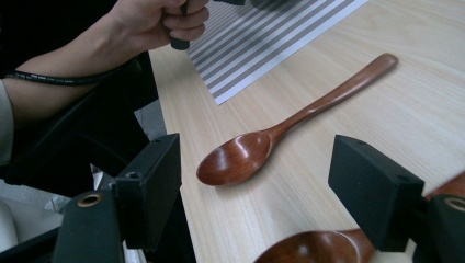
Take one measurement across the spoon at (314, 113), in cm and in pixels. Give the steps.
Real size ≈ 17.9 cm
Edge pixels: (201, 181), (394, 66)
Apparent size = sqrt((394 - 201)^2 + (181 - 66)^2) = 225 px
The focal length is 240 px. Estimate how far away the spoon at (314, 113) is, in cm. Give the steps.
Depth = focal length * real size / apparent size = 240 * 17.9 / 225 = 19.1 cm
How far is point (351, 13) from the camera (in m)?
0.251
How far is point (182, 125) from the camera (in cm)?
27.6
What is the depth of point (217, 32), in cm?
37.2
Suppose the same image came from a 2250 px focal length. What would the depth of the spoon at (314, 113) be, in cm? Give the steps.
Depth = focal length * real size / apparent size = 2250 * 17.9 / 225 = 179.0 cm
